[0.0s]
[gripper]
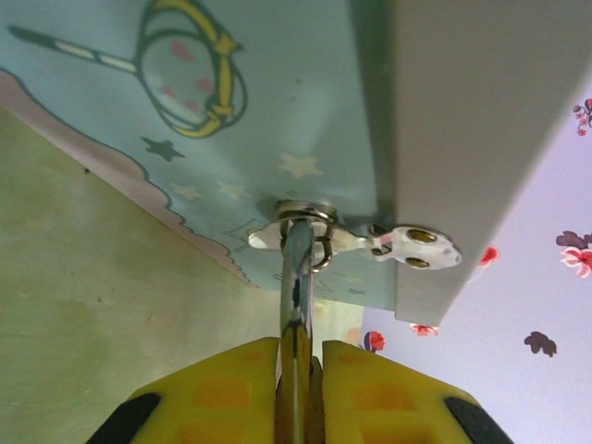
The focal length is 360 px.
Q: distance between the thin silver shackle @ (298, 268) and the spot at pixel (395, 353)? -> ~58.2 cm
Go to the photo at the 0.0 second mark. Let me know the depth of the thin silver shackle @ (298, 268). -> ~6.6 cm
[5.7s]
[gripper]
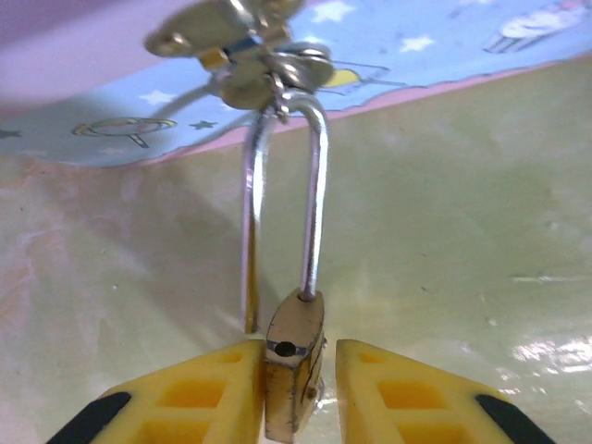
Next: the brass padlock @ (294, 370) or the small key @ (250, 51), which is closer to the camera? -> the small key
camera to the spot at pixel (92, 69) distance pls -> ~5.6 cm
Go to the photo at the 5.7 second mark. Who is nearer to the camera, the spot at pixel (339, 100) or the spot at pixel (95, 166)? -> the spot at pixel (339, 100)
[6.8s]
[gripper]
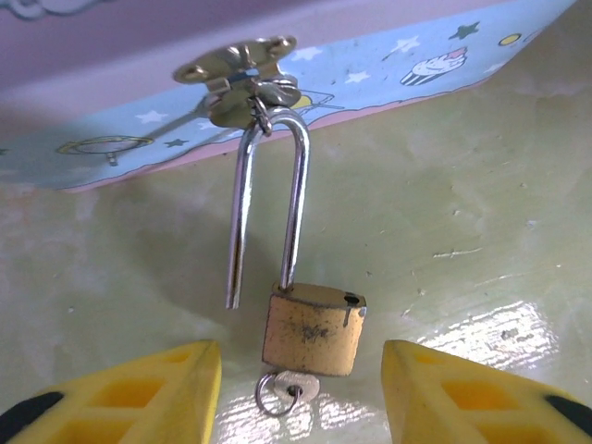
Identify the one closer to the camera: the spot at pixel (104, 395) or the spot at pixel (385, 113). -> the spot at pixel (104, 395)
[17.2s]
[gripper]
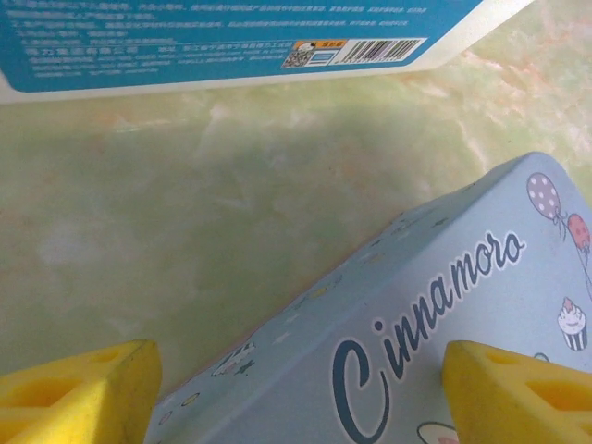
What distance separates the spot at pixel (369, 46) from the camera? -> ~16.6 cm
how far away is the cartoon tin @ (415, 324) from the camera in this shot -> ~9.6 cm
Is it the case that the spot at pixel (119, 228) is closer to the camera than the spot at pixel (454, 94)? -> yes
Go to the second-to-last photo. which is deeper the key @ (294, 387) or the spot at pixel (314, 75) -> the key @ (294, 387)
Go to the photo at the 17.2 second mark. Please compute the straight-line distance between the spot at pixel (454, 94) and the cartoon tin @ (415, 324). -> ~19.4 cm
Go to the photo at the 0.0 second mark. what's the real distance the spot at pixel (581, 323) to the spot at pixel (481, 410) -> ~62.5 cm
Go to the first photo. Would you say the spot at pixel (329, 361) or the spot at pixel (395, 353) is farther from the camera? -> the spot at pixel (395, 353)
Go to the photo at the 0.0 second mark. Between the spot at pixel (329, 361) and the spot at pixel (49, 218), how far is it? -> ~6.1 cm
